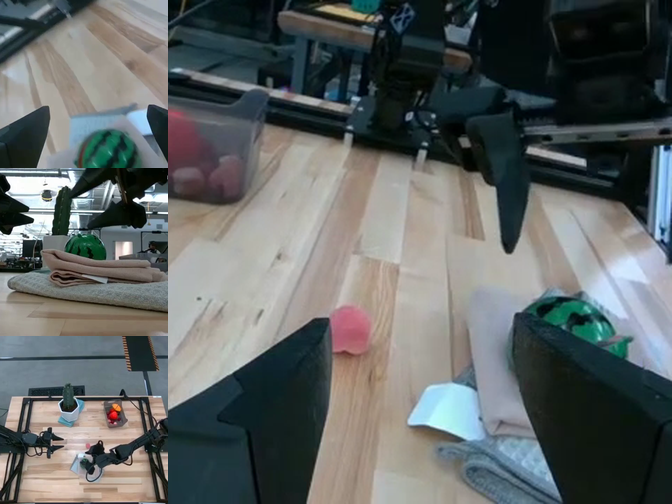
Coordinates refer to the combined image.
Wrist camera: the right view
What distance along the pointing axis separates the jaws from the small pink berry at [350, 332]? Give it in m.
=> 0.164
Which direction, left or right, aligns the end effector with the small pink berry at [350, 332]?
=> left
